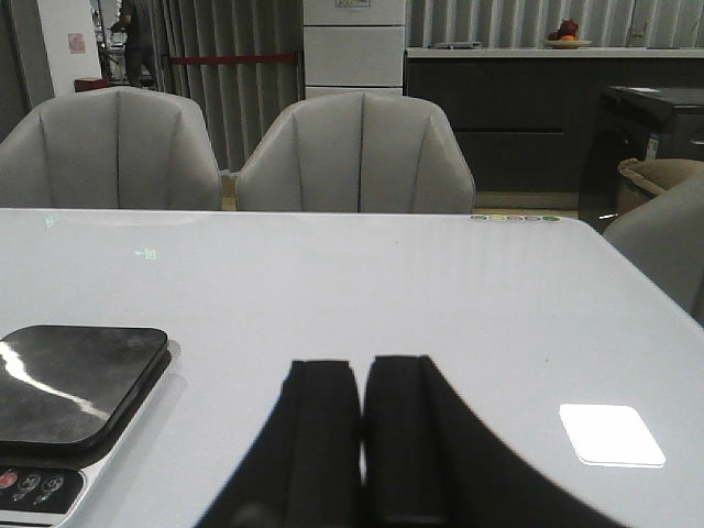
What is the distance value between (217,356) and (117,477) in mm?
149

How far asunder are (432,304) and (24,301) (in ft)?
1.474

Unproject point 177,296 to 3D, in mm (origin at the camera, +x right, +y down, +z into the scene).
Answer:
(-193, 51, 612)

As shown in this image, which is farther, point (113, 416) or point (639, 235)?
point (639, 235)

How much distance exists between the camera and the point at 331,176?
46.71 inches

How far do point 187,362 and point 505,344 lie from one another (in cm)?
29.6

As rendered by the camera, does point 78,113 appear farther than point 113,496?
Yes

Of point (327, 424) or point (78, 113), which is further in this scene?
point (78, 113)

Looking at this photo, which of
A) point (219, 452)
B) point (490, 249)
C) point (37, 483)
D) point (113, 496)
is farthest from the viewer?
point (490, 249)

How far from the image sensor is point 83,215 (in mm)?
889

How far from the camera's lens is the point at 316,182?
1.181m

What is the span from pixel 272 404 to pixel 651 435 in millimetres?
286

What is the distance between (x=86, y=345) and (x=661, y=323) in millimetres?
545

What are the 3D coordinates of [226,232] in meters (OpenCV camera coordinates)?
(-0.184, -0.028, 0.811)

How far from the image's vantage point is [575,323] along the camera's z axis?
0.558m

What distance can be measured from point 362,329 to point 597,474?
0.245 m

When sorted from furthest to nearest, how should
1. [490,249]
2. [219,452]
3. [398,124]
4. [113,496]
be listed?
[398,124] > [490,249] > [219,452] > [113,496]

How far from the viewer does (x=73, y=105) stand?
1176 millimetres

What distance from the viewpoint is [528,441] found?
1.302 ft

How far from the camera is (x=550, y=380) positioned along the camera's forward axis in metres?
0.466

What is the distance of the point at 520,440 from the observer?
0.398 metres

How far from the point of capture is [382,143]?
3.833 ft

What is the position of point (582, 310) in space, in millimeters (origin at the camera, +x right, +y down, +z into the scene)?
(250, 64, 584)
